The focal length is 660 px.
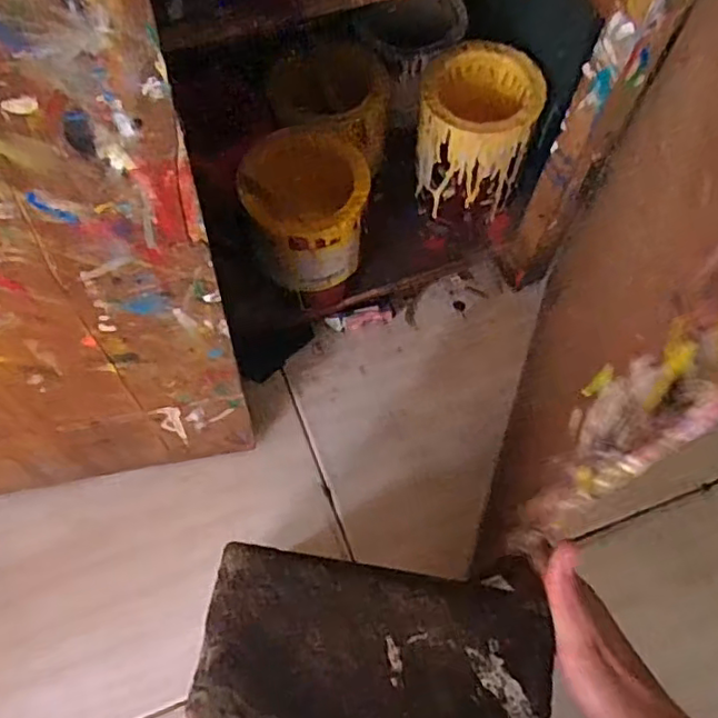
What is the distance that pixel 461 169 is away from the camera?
1.972 feet

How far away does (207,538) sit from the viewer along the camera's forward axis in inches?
23.95

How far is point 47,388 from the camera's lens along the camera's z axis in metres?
0.436

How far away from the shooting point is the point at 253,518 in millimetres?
608

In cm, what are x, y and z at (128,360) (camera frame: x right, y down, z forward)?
(-14.7, 0.1, 42.2)

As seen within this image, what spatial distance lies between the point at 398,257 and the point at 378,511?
250 millimetres

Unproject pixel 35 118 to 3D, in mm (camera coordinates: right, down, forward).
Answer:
(-120, -89, 246)

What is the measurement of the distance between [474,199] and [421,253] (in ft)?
0.251

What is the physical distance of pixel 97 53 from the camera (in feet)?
0.741

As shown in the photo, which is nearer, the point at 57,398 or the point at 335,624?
the point at 335,624

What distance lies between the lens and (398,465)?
2.050 feet

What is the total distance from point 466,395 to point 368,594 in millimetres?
294

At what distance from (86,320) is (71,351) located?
37 millimetres

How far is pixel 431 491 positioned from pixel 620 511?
26.3 cm

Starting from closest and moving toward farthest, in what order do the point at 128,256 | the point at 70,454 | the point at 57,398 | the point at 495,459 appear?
the point at 128,256
the point at 57,398
the point at 70,454
the point at 495,459

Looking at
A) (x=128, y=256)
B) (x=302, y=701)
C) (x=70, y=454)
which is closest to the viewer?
(x=128, y=256)

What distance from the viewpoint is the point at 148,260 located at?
0.335 m

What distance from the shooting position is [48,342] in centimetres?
38.9

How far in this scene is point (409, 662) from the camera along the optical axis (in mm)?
386

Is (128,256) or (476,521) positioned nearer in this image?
(128,256)

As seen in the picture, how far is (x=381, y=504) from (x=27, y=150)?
0.438 m

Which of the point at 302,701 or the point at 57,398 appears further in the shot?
the point at 57,398

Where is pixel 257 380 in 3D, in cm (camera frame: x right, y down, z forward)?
(-10.0, 2.1, 64.9)
